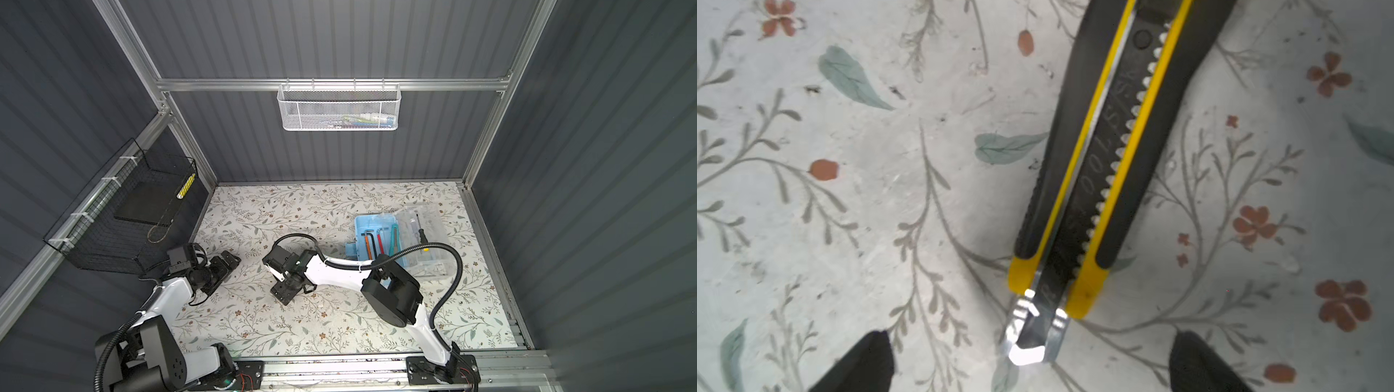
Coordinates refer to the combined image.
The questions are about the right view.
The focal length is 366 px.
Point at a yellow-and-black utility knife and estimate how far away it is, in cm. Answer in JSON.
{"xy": [1142, 81], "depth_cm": 10.7}
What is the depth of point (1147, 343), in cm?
12.4
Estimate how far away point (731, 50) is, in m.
0.14
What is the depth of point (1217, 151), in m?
0.12
